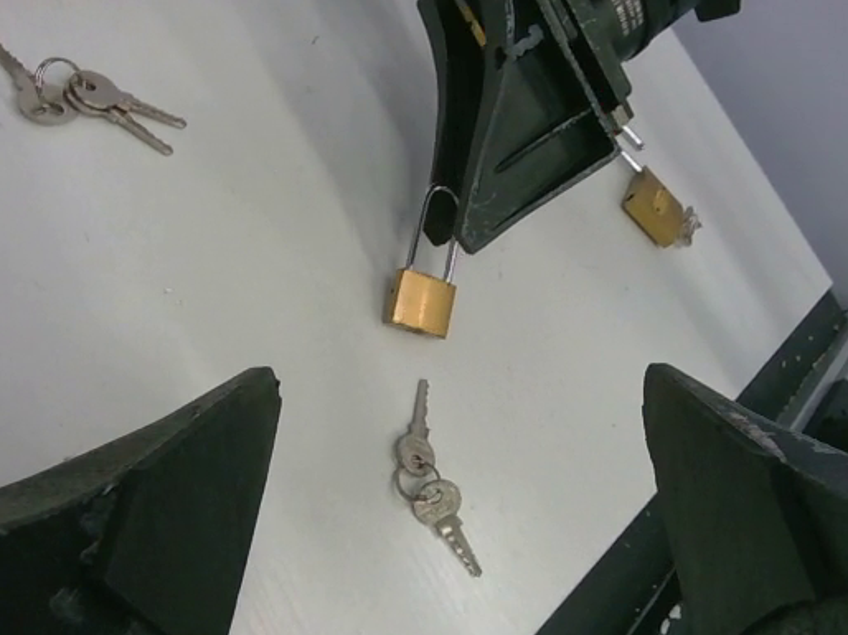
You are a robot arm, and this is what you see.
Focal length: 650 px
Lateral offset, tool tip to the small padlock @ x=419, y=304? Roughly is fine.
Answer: 2 centimetres left
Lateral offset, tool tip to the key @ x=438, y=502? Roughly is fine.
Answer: 1 centimetre left
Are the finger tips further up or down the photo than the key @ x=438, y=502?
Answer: Up
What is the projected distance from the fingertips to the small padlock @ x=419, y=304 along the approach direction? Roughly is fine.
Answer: Approx. 10 centimetres
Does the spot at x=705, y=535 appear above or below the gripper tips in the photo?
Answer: Below
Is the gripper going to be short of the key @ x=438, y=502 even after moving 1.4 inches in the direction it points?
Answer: No
